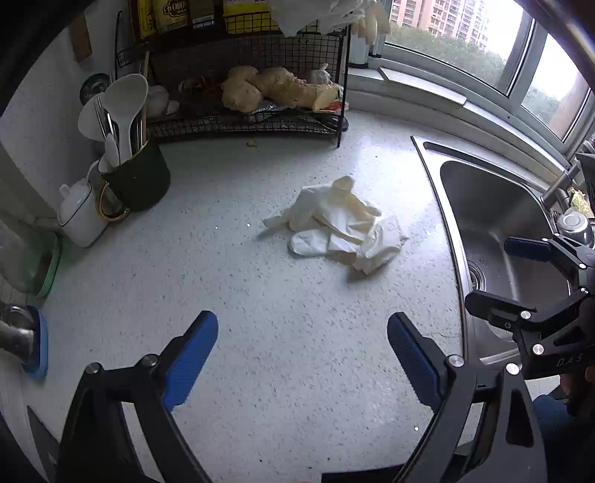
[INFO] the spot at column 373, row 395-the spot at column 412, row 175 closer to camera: the spot at column 373, row 395
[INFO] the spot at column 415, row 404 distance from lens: 169 mm
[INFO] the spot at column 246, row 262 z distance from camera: 237 mm
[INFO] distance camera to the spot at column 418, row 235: 260 mm
